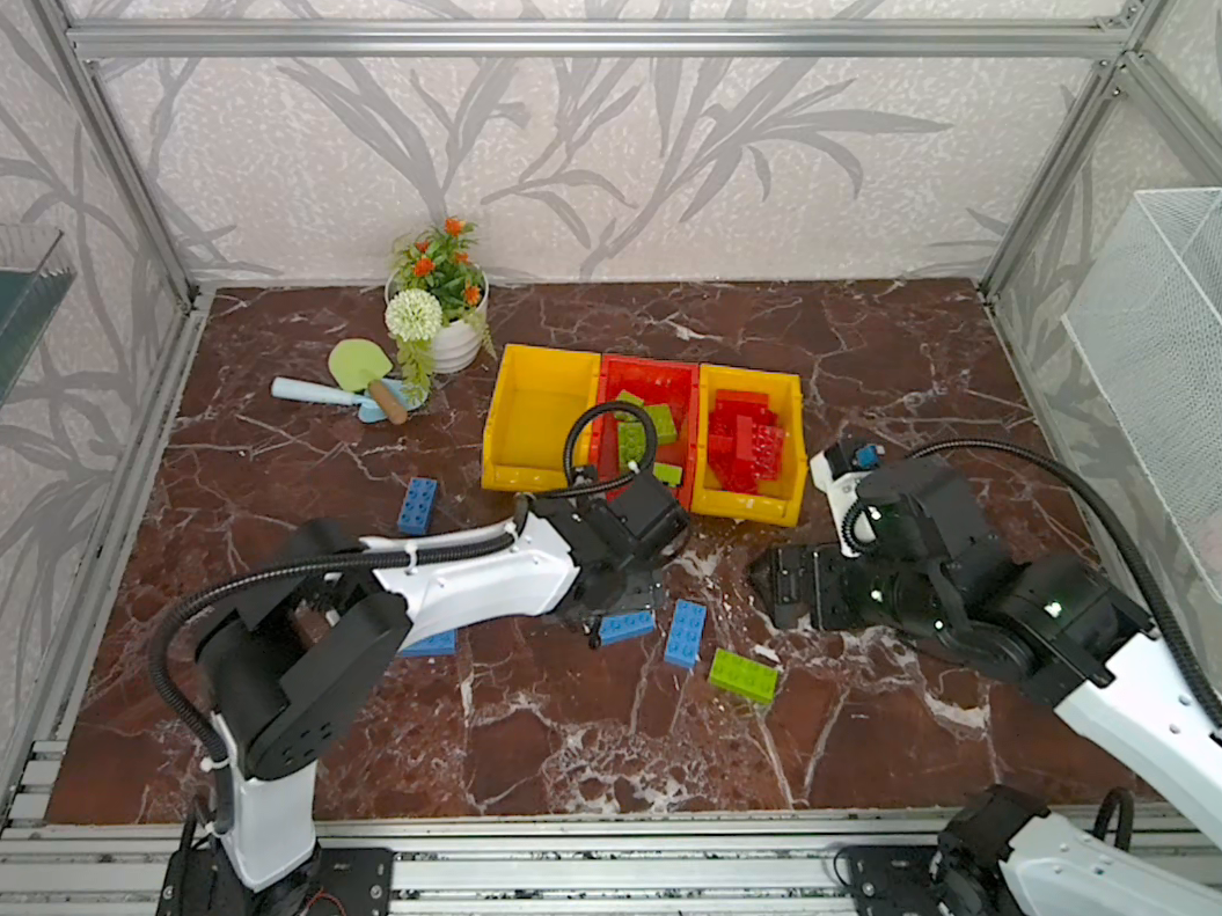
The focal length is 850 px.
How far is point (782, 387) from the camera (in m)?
1.028
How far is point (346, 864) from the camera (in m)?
0.770
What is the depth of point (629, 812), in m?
0.796
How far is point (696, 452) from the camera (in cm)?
96.3
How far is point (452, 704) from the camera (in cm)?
86.1
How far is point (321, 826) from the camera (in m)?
0.803
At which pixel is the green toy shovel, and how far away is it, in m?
(357, 366), 1.135 m
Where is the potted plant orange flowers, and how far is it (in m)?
(437, 305), 1.010 m
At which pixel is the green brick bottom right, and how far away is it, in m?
(733, 671), 0.866 m
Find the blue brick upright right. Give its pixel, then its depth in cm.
(681, 649), 88.1 cm
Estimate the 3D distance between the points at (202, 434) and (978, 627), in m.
0.894
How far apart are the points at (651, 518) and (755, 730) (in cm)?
29.5
